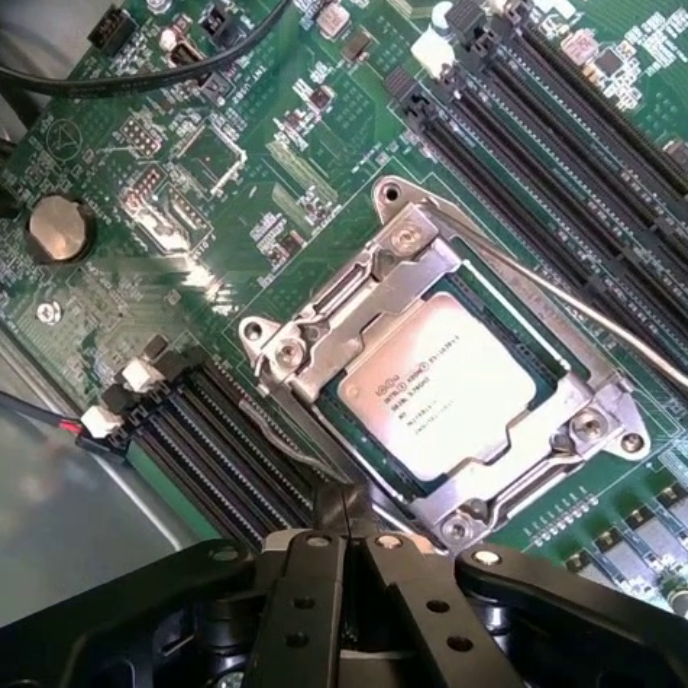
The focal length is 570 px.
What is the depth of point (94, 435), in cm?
17.0
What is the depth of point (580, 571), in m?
0.160
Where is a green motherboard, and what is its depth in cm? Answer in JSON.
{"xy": [196, 165], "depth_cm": 16.9}
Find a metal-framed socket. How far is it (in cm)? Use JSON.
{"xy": [299, 349], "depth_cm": 16.4}
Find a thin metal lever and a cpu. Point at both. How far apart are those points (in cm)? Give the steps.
Thin metal lever: pixel (645, 355), depth ≈ 14.5 cm
Cpu: pixel (455, 391), depth ≈ 15.5 cm
Difference across the image ≈ 4.8 cm
Depth difference = 15.5 - 14.5 = 1.0 cm
Total distance = √(difference across the image² + depth difference²) = √(4.8² + 1.0²) = 4.9 cm
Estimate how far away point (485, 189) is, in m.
0.150
